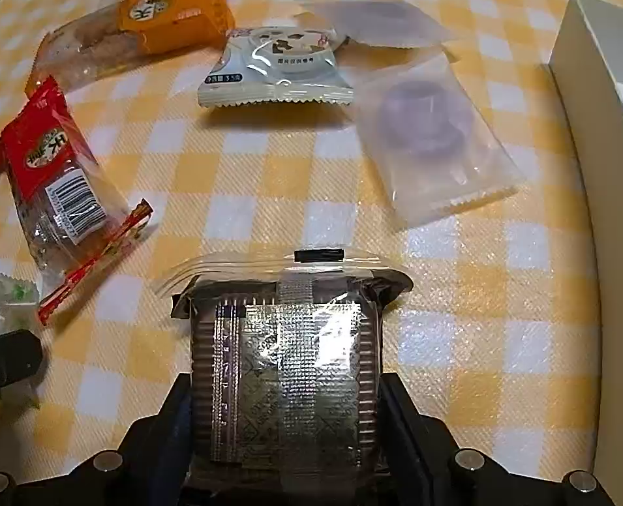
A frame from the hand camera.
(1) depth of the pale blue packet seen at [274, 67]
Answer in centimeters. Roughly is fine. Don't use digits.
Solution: Fifteen centimetres.
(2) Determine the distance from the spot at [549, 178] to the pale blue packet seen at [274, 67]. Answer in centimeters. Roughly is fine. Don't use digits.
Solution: Twelve centimetres.
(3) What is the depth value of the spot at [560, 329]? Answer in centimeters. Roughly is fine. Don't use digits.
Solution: Twelve centimetres.
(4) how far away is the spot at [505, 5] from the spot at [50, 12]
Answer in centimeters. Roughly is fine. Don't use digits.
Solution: Thirty-four centimetres.
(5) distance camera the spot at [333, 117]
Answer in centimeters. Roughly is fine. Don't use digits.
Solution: Sixteen centimetres.
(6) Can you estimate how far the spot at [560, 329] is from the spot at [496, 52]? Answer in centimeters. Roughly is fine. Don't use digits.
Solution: Fourteen centimetres.
